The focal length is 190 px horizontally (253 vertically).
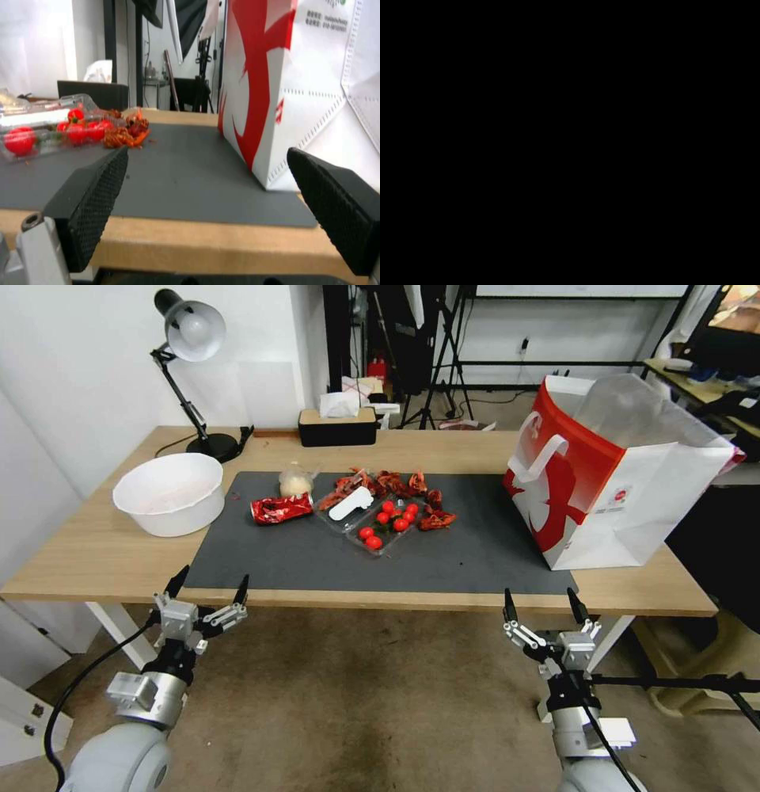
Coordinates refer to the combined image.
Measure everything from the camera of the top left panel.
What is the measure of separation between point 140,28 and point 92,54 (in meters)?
0.529

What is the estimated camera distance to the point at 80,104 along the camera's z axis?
48.7 centimetres

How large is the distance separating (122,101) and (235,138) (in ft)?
1.727

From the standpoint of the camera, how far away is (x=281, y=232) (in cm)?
17.5

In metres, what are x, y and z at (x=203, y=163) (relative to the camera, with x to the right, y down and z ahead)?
(0.021, 0.026, 0.312)

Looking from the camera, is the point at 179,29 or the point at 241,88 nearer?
the point at 241,88

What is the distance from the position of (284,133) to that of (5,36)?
1.057 meters

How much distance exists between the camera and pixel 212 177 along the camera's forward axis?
10.59 inches

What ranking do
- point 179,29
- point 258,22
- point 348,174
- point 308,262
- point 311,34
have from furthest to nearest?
1. point 179,29
2. point 258,22
3. point 311,34
4. point 308,262
5. point 348,174

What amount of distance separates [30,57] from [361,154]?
1016 mm

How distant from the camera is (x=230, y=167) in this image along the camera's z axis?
0.303 meters

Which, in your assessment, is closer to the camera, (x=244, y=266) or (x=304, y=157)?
(x=304, y=157)

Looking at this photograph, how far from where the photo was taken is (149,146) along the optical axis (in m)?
0.374

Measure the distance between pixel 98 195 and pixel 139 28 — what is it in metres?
1.408

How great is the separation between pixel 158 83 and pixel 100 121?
1.553 metres

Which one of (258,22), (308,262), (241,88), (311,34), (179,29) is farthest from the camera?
(179,29)

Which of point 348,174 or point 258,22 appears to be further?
point 258,22

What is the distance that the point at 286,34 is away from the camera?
0.685ft

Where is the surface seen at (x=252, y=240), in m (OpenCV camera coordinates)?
(0.053, 0.064, 0.164)

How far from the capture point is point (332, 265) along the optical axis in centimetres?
15.3

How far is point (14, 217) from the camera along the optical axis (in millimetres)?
185

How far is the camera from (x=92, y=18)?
0.887 metres

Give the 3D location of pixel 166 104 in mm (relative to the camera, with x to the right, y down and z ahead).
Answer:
(-320, -369, 2493)
